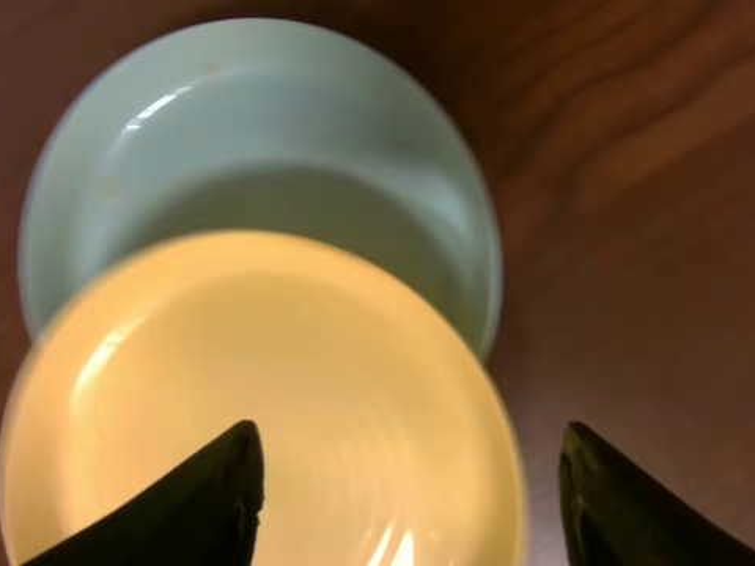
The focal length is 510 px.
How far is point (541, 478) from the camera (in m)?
0.207
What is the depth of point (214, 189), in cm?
21.6
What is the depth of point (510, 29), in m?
0.203
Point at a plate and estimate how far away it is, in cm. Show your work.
Location: (254, 126)
Endpoints: (35, 172), (485, 191)
Size in pixels = √((485 − 35)² + (191 − 172)²) = 450 px
Physical size ≈ 18.1 cm
Distance = focal length × physical size / size in pixels = 510 × 18.1 / 450 = 20.5 cm
